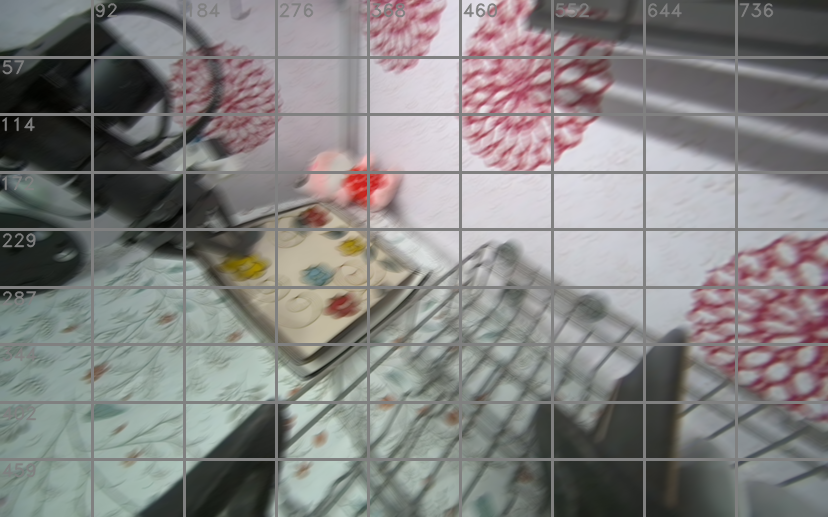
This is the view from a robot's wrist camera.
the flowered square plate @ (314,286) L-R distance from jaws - Left: 0.121 m
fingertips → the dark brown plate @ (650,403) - 0.123 m
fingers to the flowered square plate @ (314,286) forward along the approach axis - 0.254 m
